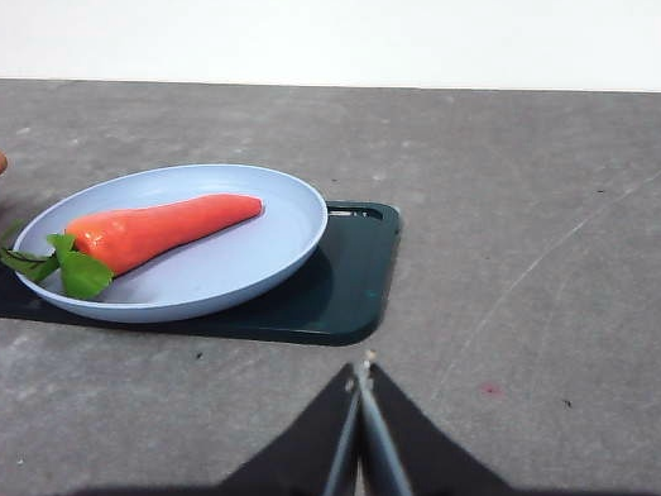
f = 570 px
Which object has the greater depth, the orange-red carrot at (x=154, y=230) or the point at (x=517, y=357)?
Answer: the orange-red carrot at (x=154, y=230)
Which object has the greater depth, the point at (x=382, y=324) or the point at (x=90, y=5)?
Answer: the point at (x=90, y=5)
Which object has the greater depth, the point at (x=391, y=171) or the dark tray at (x=338, y=282)?
Answer: the point at (x=391, y=171)
Which object has the greater depth, the point at (x=655, y=196) or the light blue plate at (x=248, y=263)?
Answer: the point at (x=655, y=196)
Which object has the greater depth, the point at (x=599, y=214) or the point at (x=17, y=244)?
Answer: the point at (x=599, y=214)
Straight-line distance, the dark tray at (x=338, y=282) to the point at (x=391, y=171)?
Answer: approx. 194 mm
